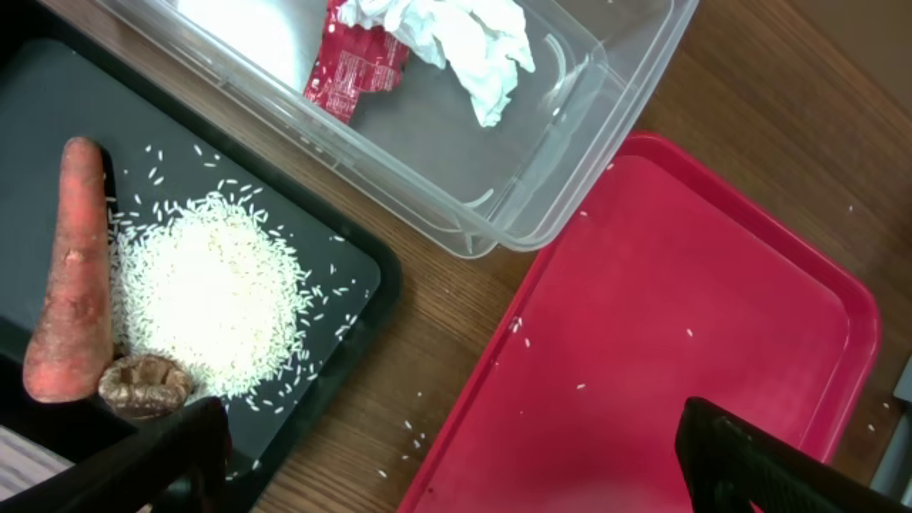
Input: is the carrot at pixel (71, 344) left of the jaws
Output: Yes.
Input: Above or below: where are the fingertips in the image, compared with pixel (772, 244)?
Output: Below.
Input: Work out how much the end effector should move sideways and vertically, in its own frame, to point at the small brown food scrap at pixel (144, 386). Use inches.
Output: Left 6.8 in; down 4.1 in.
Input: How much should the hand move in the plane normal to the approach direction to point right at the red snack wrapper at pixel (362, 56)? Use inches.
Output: Left 2.3 in; up 2.3 in.
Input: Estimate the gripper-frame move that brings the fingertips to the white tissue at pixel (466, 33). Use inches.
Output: Right 0.2 in; up 2.8 in; forward 9.9 in.
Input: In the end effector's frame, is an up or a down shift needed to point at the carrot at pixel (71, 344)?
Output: Down.
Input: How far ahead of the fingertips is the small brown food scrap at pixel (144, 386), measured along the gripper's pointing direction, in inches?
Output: 4.9 in.
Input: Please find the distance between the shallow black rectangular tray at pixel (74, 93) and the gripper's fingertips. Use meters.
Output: 0.314 m.
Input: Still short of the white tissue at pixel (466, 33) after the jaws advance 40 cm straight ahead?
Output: No.
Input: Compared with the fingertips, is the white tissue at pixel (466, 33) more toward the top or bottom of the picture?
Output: Top.
